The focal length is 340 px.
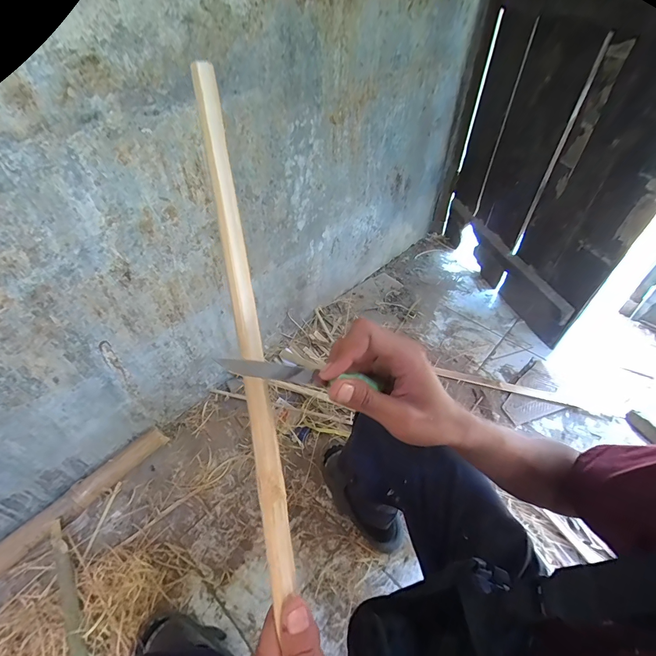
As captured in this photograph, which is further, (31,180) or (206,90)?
(31,180)

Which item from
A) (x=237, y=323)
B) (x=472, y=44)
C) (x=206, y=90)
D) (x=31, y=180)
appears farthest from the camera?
(x=472, y=44)

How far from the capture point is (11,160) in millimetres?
531

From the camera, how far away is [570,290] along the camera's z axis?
1.15 m

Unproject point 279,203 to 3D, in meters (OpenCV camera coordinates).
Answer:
(-0.138, -0.355, 0.979)

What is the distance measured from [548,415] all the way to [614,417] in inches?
8.62

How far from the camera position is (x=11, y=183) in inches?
21.41

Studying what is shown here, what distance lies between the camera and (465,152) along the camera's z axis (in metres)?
1.63

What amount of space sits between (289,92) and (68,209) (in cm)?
56.1

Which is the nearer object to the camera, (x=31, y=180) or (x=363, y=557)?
(x=31, y=180)

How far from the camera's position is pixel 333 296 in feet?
4.80

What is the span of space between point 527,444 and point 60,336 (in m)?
0.85

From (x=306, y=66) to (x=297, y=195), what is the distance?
0.31 metres

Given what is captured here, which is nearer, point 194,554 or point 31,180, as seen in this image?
point 31,180

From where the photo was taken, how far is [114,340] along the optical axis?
0.81m

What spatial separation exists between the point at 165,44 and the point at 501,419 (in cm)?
126.3

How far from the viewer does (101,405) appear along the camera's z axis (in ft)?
2.87

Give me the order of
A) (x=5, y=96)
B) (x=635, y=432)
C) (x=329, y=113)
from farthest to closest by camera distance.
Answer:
1. (x=635, y=432)
2. (x=329, y=113)
3. (x=5, y=96)

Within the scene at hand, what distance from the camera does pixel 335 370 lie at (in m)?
0.25

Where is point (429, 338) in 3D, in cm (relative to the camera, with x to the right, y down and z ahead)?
(39.4, 4.2, 134.3)

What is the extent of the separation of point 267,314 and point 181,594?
78.3 cm

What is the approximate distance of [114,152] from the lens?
2.048ft

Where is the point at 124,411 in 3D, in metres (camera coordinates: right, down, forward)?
(-0.558, 0.229, 0.944)
